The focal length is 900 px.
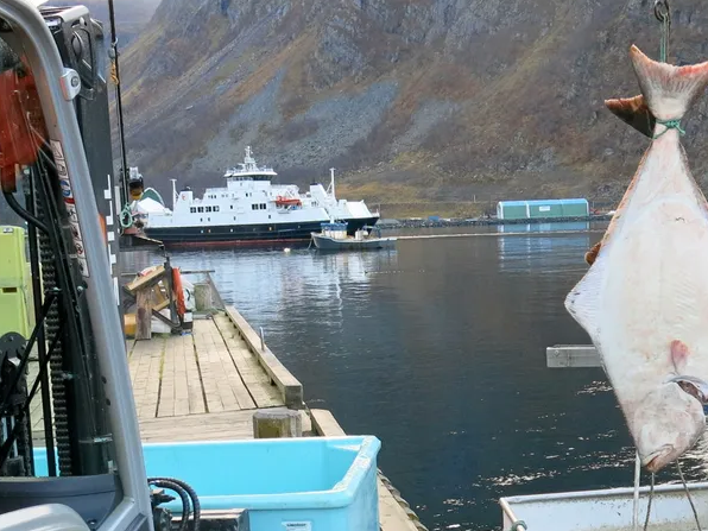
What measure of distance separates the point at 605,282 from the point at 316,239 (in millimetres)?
46329

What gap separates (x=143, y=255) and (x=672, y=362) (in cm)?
4229

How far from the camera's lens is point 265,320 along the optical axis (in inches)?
860

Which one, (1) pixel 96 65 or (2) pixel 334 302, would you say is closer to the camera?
(1) pixel 96 65

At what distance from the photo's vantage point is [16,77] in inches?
76.5

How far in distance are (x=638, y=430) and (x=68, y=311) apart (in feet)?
6.07

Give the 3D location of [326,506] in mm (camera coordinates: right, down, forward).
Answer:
(-99, 845, 3149)

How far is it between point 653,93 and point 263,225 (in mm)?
51427

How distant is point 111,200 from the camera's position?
2.32 meters

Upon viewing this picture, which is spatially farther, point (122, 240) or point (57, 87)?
point (122, 240)

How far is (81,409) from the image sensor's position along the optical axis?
84.9 inches

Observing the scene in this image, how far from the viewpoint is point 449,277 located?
1274 inches

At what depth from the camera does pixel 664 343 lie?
3092 mm

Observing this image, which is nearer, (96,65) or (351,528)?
(96,65)

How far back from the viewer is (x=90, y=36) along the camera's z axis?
2.20 meters

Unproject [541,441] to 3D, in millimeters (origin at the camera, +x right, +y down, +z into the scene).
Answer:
(2298, 2174, 11358)

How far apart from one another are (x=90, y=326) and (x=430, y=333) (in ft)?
57.5

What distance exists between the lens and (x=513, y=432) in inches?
462

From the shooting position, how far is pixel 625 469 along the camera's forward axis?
10.4 metres

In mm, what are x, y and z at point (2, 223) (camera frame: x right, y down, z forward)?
(-893, -106, 2213)

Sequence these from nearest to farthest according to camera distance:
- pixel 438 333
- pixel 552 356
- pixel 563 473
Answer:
pixel 552 356 → pixel 563 473 → pixel 438 333

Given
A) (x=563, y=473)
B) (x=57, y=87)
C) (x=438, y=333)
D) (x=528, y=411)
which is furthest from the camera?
(x=438, y=333)

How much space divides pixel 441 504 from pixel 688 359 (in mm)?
6728
